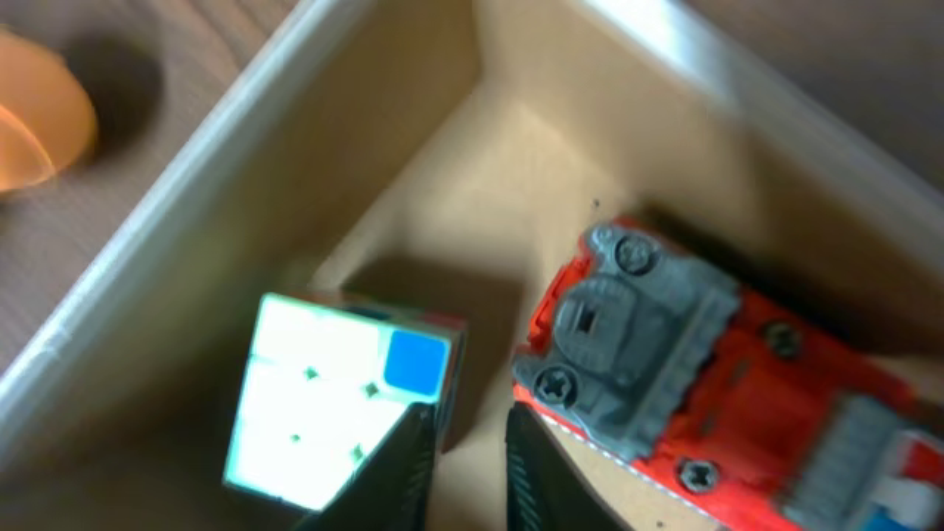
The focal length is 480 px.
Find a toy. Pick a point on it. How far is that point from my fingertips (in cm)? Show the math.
Where the fingertips would meet: pixel (466, 439), depth ≈ 9.5 cm
Toy: pixel (713, 391), depth ≈ 11.5 cm
Ahead = object depth − fingertip depth = 11.5 − 9.5 = 2.0 cm
Right of the fingertips ≈ 6.0 cm
Down from the fingertips ≈ -0.4 cm
Total distance = √(ahead² + right² + down²) = √(2.0² + 6.0² + (-0.4)²) = 6.3 cm
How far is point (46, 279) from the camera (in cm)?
20.9
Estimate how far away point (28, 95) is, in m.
0.17
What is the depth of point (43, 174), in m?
0.18
